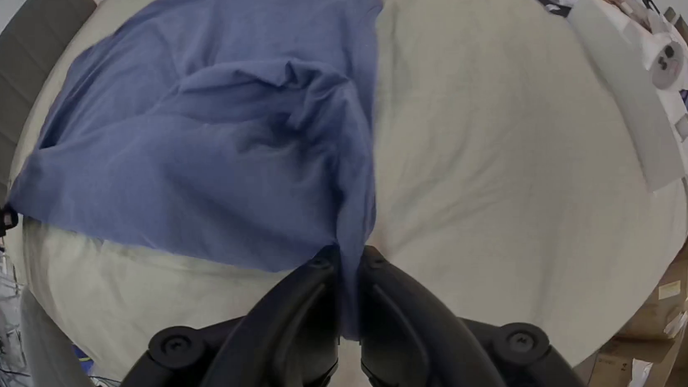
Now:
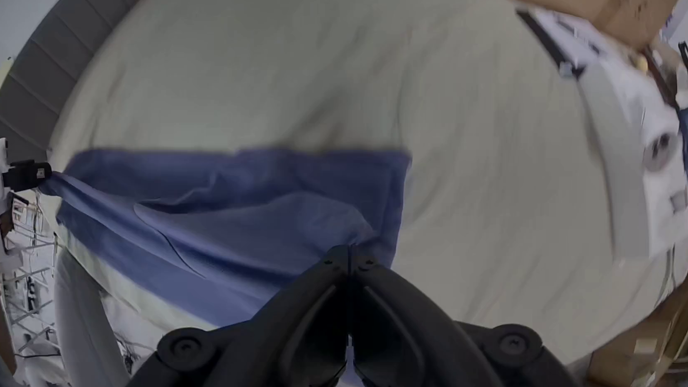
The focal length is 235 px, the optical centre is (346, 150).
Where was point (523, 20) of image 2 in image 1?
out of view
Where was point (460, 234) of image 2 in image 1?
[515, 170]
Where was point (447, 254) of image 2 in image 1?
[509, 198]
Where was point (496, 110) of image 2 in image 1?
[504, 38]
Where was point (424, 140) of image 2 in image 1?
[440, 67]
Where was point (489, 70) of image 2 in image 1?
[482, 5]
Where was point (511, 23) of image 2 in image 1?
out of view
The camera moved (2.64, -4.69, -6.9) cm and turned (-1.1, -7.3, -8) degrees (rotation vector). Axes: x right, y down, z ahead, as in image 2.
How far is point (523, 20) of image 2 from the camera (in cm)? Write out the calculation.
Same point in image 1: out of view, so can't triangulate
Depth by eye ≈ 29.6 cm
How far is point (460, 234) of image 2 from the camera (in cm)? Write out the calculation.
Same point in image 1: (515, 170)
Lens distortion: too large to triangulate
Depth by eye ≈ 18.7 cm
